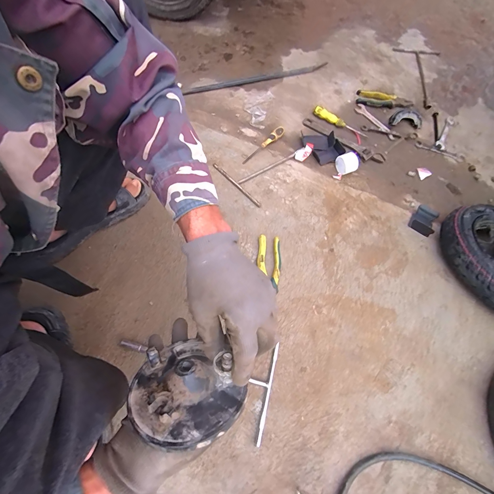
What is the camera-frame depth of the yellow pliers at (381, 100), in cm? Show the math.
Opposite edges: (356, 98), (412, 103)
Real span across the view ≈ 19.6 cm
Span in pixels = sqrt((412 - 356)^2 + (103 - 98)^2) = 56 px
Focal length ≈ 260 px
Depth = focal length * real span / span in pixels = 260 * 19.6 / 56 = 91.0 cm
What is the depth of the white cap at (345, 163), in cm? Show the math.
Opposite edges: (335, 167), (359, 159)
Real span across the view ≈ 7.7 cm
Span in pixels = sqrt((359 - 335)^2 + (167 - 159)^2) = 25 px
Depth = focal length * real span / span in pixels = 260 * 7.7 / 25 = 80.1 cm
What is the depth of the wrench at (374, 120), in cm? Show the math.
Opposite edges: (355, 105), (394, 136)
Real span across the view ≈ 16.9 cm
Span in pixels = sqrt((394 - 355)^2 + (136 - 105)^2) = 50 px
Depth = focal length * real span / span in pixels = 260 * 16.9 / 50 = 87.9 cm
